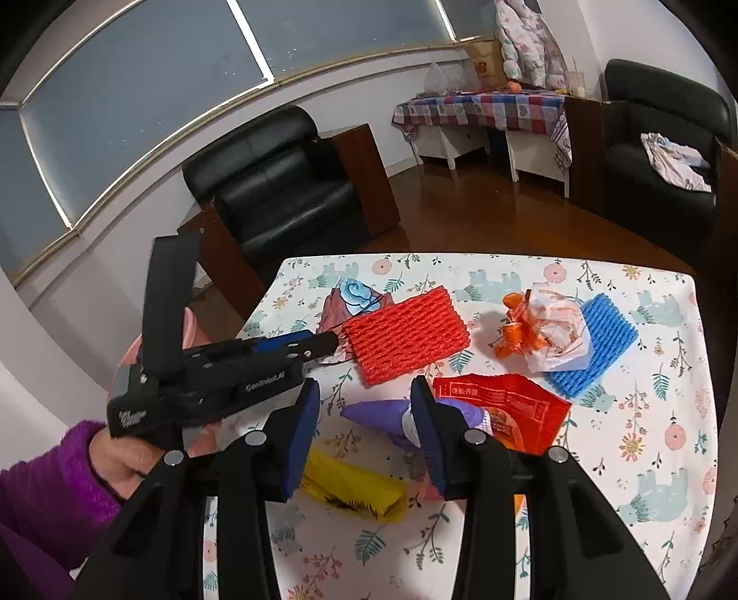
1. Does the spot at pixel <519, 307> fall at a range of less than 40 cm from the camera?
yes
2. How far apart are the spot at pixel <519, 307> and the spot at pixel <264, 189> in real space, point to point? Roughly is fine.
147 cm
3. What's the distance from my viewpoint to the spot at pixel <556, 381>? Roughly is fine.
16 cm
